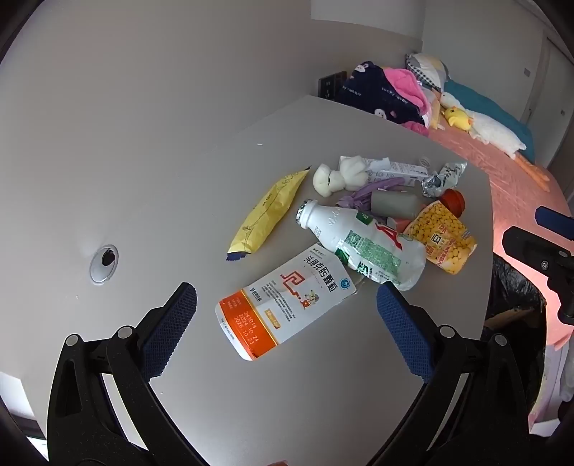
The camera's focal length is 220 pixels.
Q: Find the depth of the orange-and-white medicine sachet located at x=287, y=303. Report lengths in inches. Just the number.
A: 7.0
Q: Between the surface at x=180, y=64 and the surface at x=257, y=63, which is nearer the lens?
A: surface at x=180, y=64
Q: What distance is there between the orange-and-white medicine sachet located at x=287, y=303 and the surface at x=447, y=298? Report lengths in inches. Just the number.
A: 7.6
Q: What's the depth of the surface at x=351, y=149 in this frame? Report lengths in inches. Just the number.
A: 14.2
